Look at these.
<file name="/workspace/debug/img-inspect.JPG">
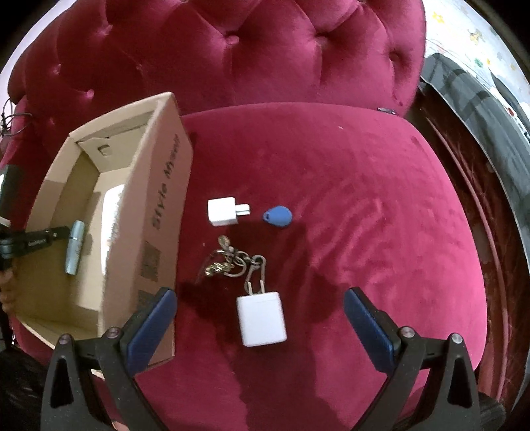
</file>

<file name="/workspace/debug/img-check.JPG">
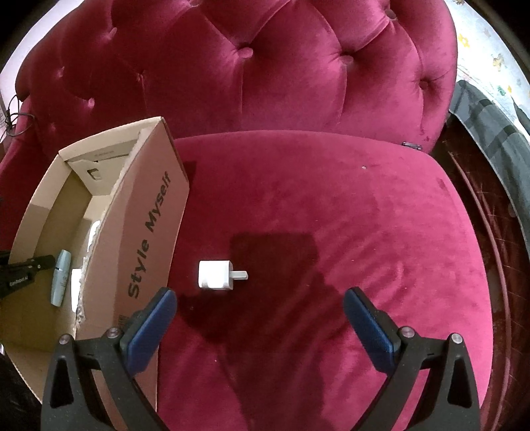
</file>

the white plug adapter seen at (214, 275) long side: 1.8 in
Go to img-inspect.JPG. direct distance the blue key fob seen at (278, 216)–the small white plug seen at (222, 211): 2.6 in
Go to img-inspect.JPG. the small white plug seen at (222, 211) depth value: 8.8 in
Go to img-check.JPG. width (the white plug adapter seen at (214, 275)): 1.1 in
